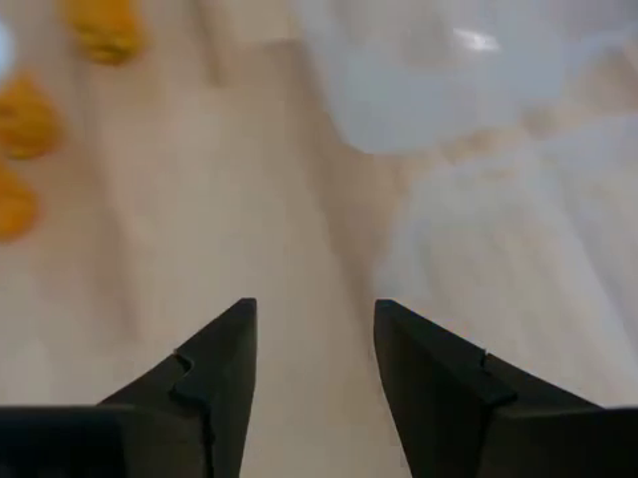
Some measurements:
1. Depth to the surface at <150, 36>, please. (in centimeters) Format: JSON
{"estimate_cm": 26.7}
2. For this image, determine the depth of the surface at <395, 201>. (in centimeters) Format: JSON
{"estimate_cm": 25.6}
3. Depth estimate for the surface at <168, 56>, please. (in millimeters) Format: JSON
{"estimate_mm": 264}
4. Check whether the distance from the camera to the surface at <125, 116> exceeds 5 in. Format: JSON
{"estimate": true}
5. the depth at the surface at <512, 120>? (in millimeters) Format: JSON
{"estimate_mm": 284}
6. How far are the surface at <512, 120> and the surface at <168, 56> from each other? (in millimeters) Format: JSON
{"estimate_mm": 221}
